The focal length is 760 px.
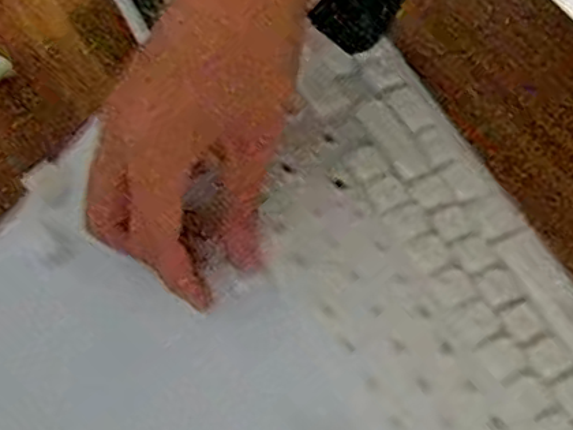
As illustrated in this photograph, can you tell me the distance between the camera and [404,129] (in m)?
0.40

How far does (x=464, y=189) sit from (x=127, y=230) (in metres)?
0.17

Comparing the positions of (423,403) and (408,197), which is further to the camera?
(408,197)

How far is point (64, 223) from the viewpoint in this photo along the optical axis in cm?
37.1

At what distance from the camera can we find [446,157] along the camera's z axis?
1.290 feet

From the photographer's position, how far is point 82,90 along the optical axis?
1.320 feet

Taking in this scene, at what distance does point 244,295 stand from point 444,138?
5.27 inches

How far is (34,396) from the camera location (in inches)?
13.22

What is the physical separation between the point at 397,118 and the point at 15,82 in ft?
0.68

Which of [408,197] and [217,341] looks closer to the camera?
[217,341]

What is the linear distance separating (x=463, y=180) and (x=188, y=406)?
173 millimetres

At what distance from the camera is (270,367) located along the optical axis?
341 millimetres

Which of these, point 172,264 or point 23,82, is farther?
point 23,82

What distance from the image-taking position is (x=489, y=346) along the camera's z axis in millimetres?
347

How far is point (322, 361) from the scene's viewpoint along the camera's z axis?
342 millimetres

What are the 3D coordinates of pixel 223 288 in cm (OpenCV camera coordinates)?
(-3.0, 3.4, 35.4)

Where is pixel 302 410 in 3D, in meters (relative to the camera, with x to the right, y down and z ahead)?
(0.007, 0.085, 0.333)

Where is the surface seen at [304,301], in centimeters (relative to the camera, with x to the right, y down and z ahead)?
(0.8, 4.0, 35.4)

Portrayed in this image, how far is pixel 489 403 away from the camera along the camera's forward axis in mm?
334

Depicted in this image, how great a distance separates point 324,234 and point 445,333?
72 millimetres

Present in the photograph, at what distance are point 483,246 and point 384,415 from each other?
3.85 inches
